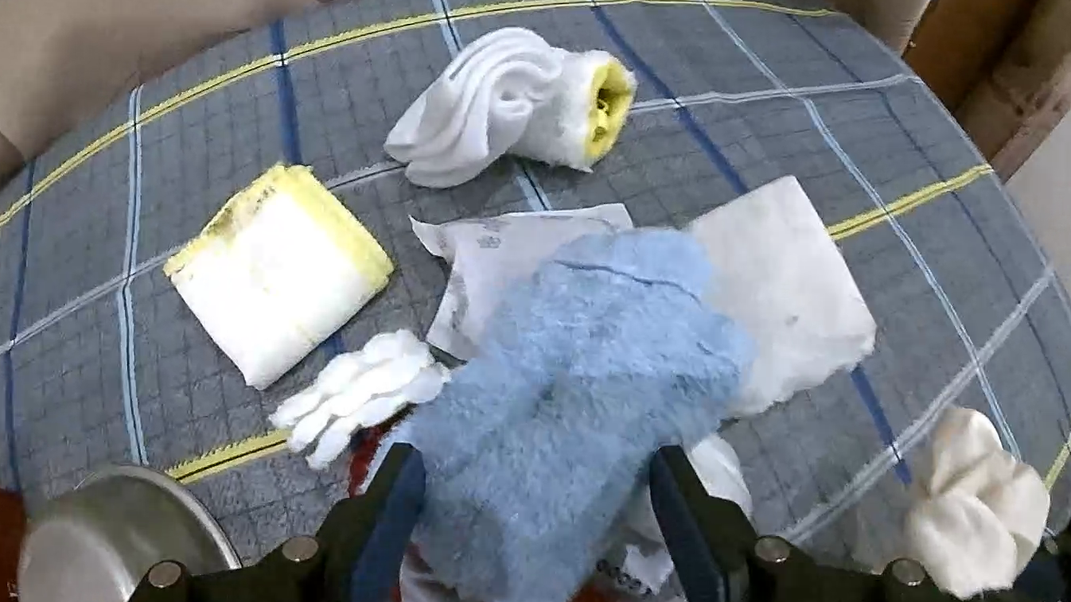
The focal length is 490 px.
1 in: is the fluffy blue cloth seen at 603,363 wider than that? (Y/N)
Y.
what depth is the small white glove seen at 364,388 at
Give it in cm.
Roughly 12 cm.
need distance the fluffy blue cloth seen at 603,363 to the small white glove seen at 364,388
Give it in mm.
Roughly 61 mm.
